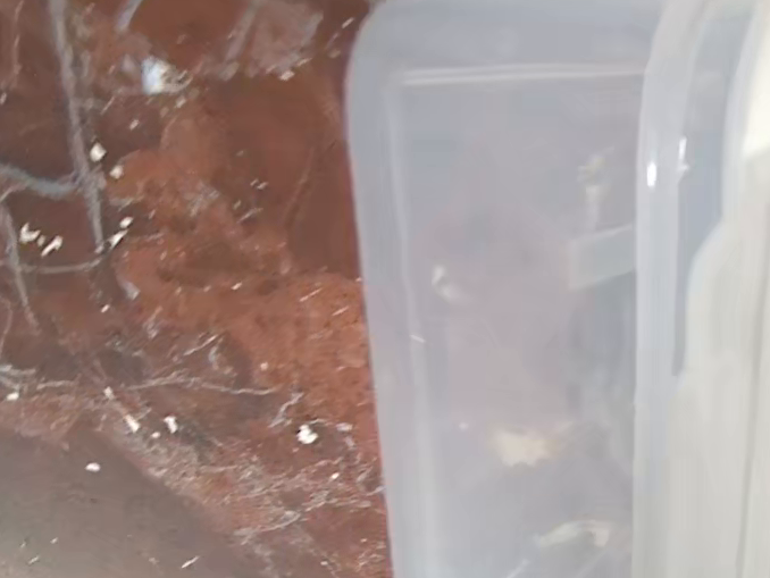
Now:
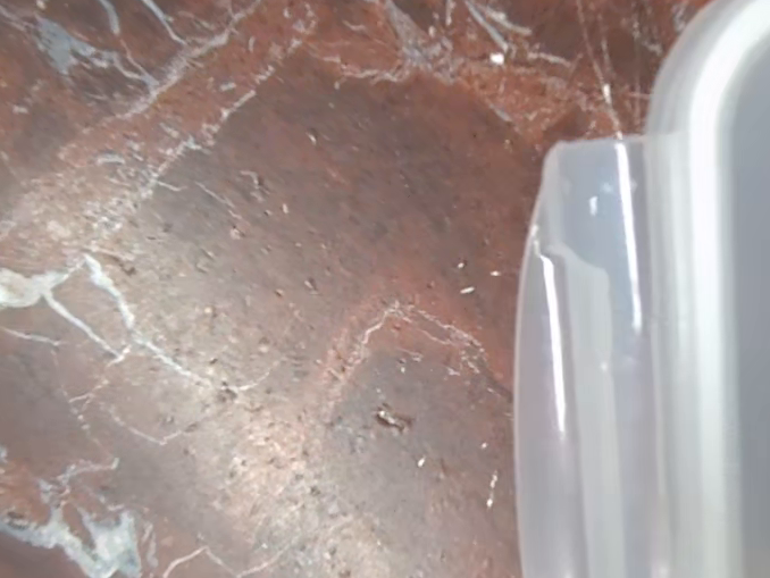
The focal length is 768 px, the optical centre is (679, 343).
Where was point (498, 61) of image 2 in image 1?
[14, 398]
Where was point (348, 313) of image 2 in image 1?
out of view
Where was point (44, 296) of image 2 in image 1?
out of view
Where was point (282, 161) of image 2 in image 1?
out of view
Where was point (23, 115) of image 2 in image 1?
out of view
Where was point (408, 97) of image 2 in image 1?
out of view
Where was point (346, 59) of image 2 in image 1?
out of view
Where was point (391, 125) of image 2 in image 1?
out of view
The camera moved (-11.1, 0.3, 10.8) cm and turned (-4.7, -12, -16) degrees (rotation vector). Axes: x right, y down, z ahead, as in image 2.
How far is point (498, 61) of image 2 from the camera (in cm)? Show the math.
In image 1: (14, 398)
Lens distortion: small, but non-square pixels can throw off triangulation
Estimated depth: about 17.5 cm
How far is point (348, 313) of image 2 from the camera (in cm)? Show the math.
In image 1: out of view, so can't triangulate
Estimated depth: about 18.0 cm
